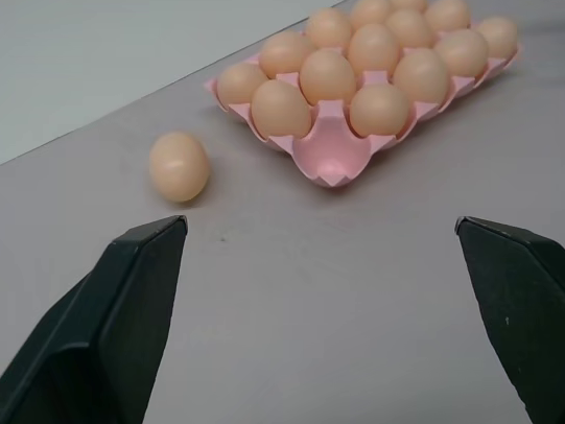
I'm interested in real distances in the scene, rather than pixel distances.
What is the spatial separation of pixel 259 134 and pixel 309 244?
85mm

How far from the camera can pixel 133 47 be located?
37.6cm

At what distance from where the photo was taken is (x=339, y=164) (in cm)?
25.7

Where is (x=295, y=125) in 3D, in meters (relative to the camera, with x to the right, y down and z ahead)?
(0.008, -0.055, 0.264)

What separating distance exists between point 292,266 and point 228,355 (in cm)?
5.9

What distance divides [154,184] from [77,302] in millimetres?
213

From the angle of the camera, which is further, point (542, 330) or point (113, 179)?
point (113, 179)

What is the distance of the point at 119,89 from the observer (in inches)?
13.21

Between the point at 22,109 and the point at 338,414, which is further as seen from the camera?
the point at 22,109

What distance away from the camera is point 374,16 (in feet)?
1.07

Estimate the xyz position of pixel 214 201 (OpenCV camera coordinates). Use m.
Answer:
(-0.043, -0.007, 0.259)

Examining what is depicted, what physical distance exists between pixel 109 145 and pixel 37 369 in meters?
0.26

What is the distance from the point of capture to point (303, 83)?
28.3cm

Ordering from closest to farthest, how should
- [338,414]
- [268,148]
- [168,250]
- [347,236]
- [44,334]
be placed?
[44,334]
[168,250]
[338,414]
[347,236]
[268,148]

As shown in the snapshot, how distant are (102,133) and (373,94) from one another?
196mm

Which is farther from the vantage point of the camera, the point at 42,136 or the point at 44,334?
the point at 42,136

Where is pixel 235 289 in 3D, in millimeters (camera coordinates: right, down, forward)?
(-25, 41, 220)

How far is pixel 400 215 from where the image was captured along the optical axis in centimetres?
24.9

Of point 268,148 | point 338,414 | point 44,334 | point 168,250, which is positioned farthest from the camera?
point 268,148

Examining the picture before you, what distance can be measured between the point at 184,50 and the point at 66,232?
0.21 metres

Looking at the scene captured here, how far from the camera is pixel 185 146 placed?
0.25m

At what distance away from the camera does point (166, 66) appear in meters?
0.35

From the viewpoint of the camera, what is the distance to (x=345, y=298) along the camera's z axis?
21.5 centimetres
